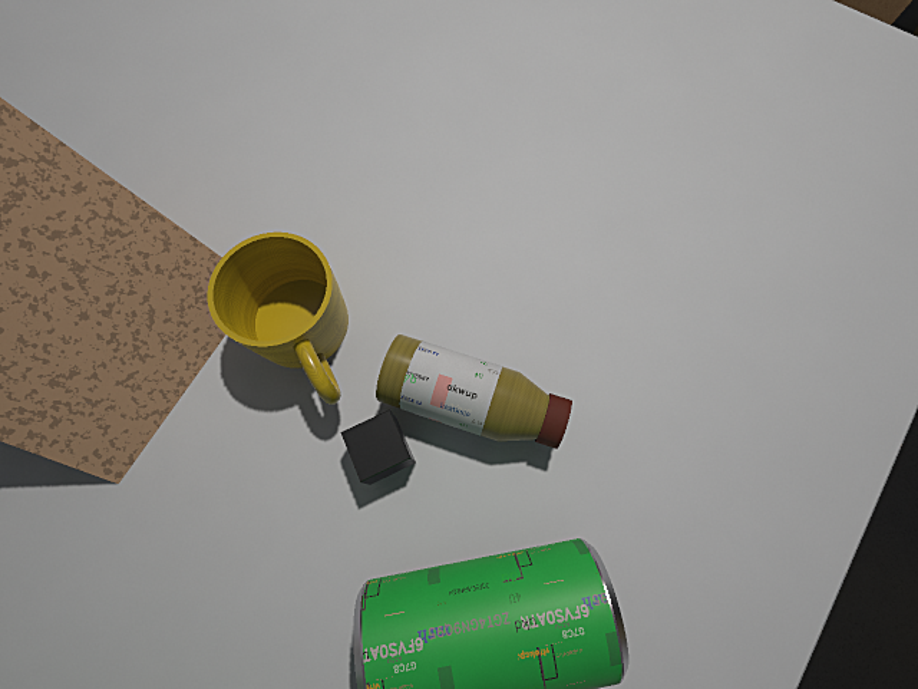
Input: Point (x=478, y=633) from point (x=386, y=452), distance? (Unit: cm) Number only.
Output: 10
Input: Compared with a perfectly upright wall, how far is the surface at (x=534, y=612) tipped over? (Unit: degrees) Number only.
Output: 73
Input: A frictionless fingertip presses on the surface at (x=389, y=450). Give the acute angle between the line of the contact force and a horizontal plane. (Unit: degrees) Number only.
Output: 90
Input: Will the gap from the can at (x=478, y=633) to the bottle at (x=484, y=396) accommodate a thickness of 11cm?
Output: no
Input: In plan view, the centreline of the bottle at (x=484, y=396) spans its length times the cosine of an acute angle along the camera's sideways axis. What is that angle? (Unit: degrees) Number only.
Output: 19
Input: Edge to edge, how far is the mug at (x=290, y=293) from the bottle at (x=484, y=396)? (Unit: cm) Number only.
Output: 2
